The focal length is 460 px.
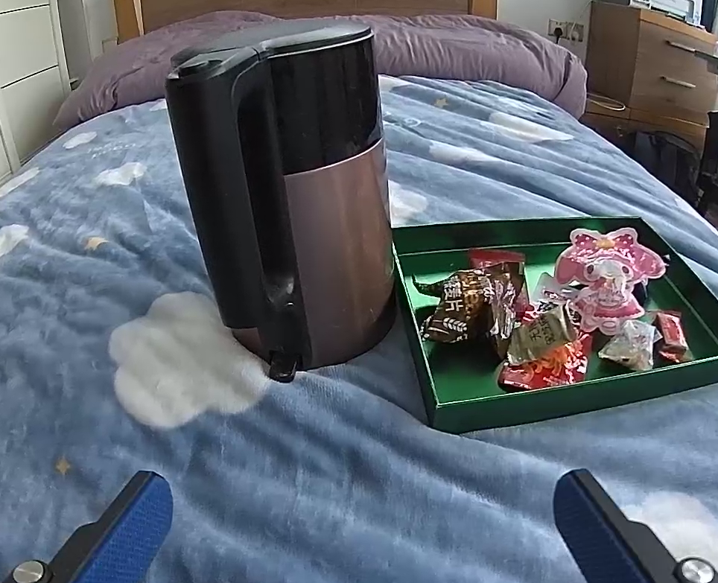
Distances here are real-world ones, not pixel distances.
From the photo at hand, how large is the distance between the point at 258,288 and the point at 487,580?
0.645ft

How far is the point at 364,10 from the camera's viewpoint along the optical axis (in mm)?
1565

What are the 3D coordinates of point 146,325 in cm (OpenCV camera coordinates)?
(-18.8, 2.6, 37.6)

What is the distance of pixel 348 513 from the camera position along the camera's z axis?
23.8 centimetres

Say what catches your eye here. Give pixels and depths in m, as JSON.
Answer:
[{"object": "kettle", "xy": [295, 200], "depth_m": 0.266}]

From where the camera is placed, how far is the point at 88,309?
39.8cm

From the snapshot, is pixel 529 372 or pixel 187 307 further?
pixel 187 307

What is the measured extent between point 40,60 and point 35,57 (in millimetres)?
35

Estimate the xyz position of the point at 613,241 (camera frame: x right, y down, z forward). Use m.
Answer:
(0.238, -0.052, 0.384)

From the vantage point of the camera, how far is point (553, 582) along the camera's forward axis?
193 mm

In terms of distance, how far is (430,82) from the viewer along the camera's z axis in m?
1.074

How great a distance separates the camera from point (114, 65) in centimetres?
120.6

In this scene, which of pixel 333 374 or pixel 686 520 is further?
pixel 333 374

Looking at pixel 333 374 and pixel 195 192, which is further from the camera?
pixel 333 374

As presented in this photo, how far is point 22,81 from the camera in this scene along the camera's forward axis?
1245mm

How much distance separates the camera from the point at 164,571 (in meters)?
0.205

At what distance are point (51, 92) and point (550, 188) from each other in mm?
1895

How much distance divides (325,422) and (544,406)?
0.145m
